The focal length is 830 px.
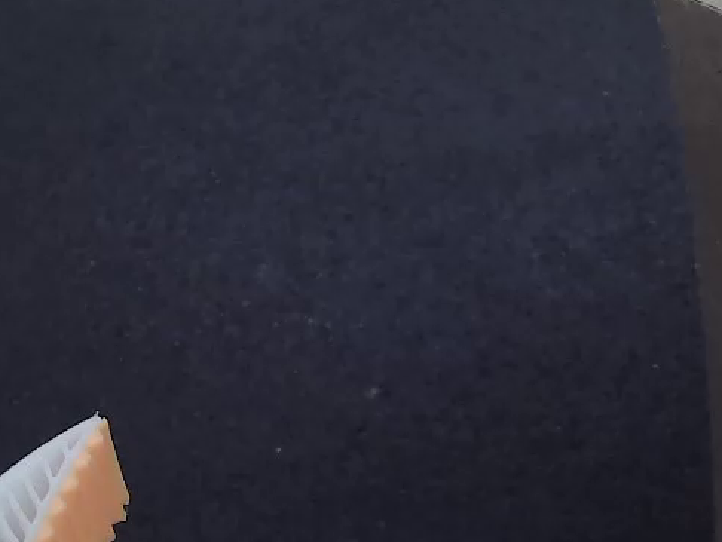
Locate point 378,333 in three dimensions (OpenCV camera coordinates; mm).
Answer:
(6, 21, 277)

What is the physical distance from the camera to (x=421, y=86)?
0.329 meters

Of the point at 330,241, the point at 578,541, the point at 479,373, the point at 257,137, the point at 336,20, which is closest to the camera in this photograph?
the point at 578,541

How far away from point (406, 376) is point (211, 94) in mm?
152

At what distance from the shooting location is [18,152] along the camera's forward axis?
0.334 meters

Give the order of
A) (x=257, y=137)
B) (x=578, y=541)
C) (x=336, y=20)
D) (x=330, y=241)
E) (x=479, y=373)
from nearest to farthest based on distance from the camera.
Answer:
(x=578, y=541) < (x=479, y=373) < (x=330, y=241) < (x=257, y=137) < (x=336, y=20)

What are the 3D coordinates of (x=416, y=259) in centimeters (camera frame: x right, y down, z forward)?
(2.0, -0.4, 28.9)

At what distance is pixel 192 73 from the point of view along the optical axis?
1.130ft

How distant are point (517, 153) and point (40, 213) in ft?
0.642

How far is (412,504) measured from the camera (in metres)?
0.247

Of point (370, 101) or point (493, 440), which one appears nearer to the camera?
point (493, 440)

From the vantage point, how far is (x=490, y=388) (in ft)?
0.866

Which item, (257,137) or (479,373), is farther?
(257,137)

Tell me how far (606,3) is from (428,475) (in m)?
0.231

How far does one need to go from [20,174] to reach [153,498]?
0.161 meters

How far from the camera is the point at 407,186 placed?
1.001ft

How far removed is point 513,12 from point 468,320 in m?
0.154

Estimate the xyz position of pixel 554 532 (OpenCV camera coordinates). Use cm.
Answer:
(5.9, 8.1, 23.9)

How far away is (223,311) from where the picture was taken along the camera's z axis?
0.286 metres

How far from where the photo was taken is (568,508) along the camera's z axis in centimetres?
24.2

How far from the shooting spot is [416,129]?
318 mm

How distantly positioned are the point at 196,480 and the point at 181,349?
48 mm

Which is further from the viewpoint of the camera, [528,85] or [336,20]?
[336,20]
